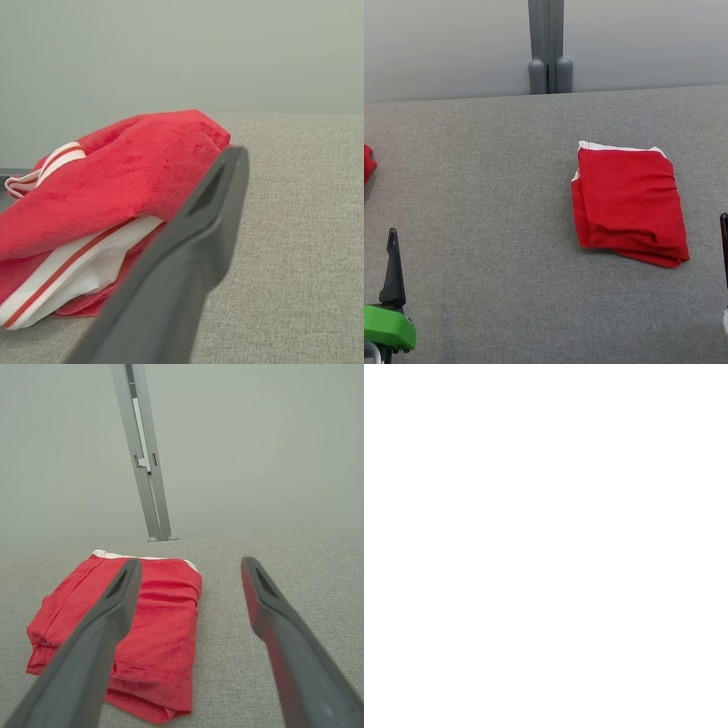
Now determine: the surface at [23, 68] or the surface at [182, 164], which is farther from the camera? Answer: surface at [23, 68]
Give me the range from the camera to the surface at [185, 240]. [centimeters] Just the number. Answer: 8.1
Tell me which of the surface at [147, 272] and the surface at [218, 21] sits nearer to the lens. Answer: surface at [147, 272]
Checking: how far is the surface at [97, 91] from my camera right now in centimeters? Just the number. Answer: 89.4
